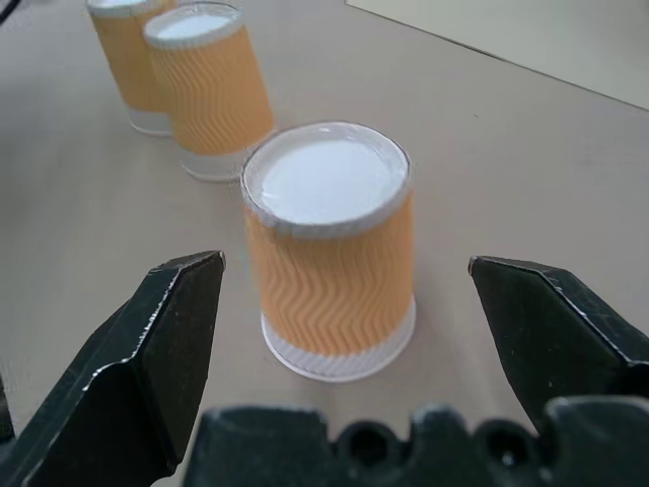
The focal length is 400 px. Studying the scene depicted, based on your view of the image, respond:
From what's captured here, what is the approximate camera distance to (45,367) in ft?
0.61

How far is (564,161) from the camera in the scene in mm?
242

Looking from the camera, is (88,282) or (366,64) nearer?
(88,282)

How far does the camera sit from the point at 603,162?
0.780 ft

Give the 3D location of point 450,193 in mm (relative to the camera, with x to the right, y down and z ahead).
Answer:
(75, -28, 232)

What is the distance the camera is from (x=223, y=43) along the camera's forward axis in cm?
21.5

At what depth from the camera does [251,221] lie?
0.452ft

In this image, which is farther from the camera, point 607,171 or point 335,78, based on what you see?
point 335,78

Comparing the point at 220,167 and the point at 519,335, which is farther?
the point at 220,167

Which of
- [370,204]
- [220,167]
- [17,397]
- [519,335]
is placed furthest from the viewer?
[220,167]

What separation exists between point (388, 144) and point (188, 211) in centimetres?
14.8

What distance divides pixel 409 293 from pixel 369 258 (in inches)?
1.76

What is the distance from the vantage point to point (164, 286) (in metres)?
0.07

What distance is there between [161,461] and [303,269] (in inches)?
3.03

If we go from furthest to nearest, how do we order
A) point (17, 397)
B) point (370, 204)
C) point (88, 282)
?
point (88, 282) → point (17, 397) → point (370, 204)

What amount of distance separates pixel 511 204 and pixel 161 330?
209 mm

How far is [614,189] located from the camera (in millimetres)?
223

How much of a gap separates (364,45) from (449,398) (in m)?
0.32

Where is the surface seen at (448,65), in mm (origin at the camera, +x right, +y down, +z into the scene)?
(106, -147, 330)

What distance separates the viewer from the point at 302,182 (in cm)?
13.2

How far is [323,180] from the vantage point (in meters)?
0.13

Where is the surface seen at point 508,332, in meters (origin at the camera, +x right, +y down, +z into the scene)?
(0.041, 0.020, 0.087)

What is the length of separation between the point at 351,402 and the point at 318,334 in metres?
0.03
